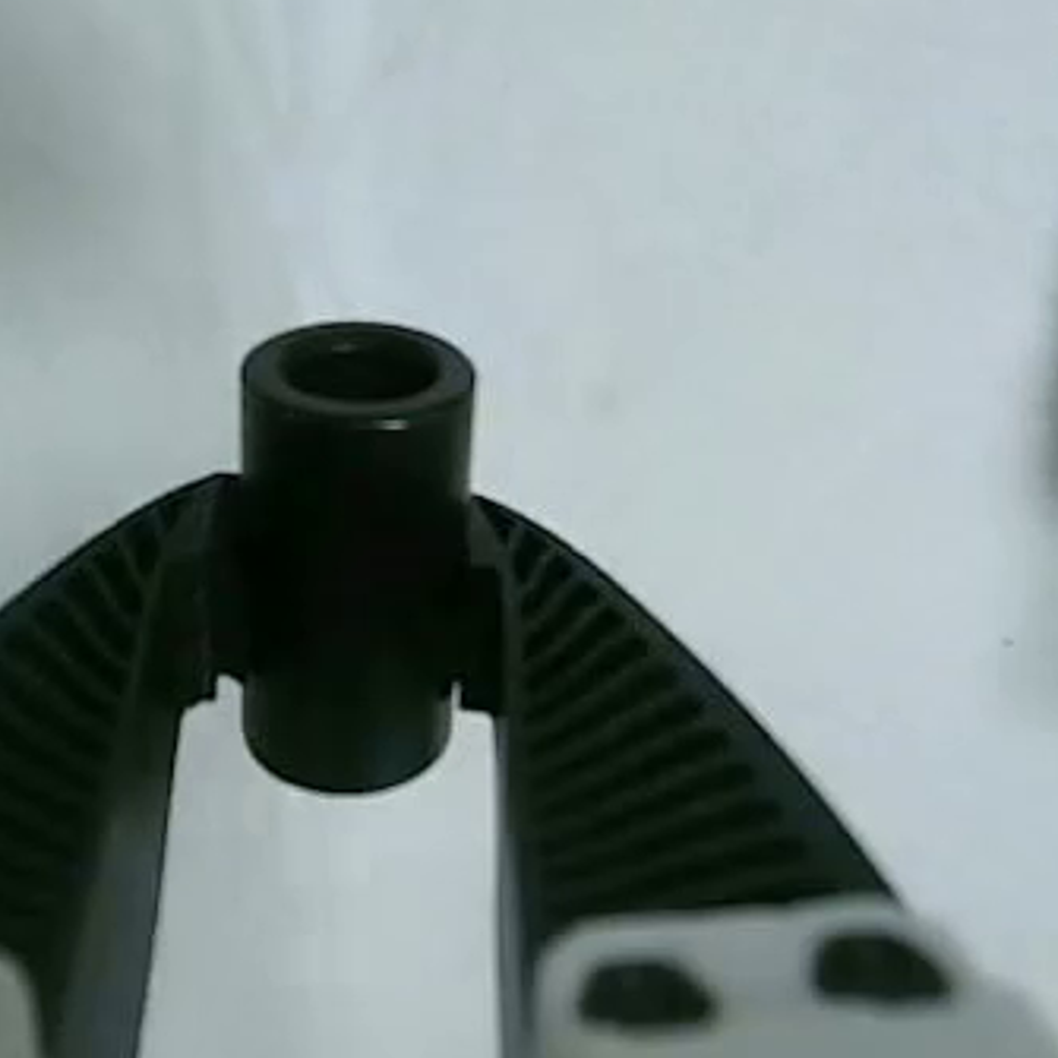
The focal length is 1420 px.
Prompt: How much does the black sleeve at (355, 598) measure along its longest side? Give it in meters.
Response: It comes to about 0.045 m.

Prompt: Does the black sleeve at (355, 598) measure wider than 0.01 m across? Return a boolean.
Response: true

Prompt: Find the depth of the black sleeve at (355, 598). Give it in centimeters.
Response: I'd say 12.7 cm.

